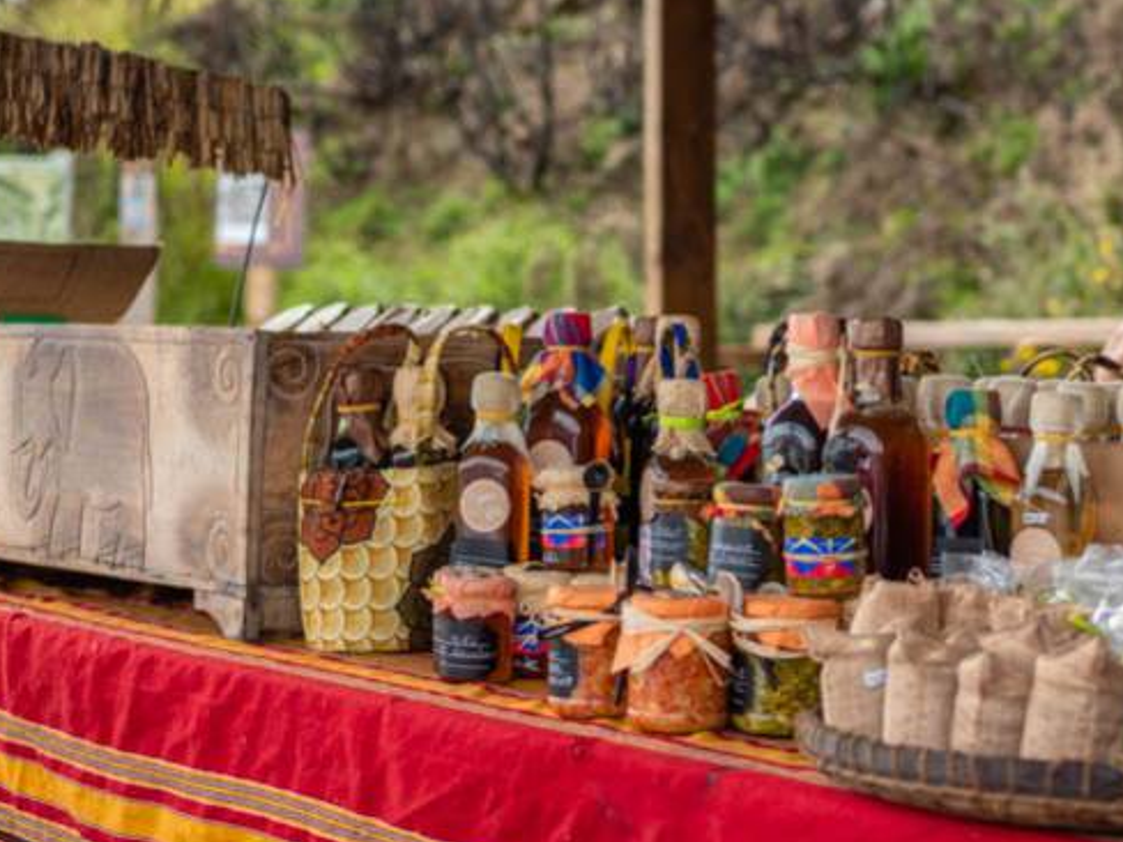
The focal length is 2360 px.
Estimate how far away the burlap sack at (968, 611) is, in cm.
198.5
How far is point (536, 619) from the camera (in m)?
2.414
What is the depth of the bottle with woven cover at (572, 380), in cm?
258.8
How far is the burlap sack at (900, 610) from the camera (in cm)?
196.5
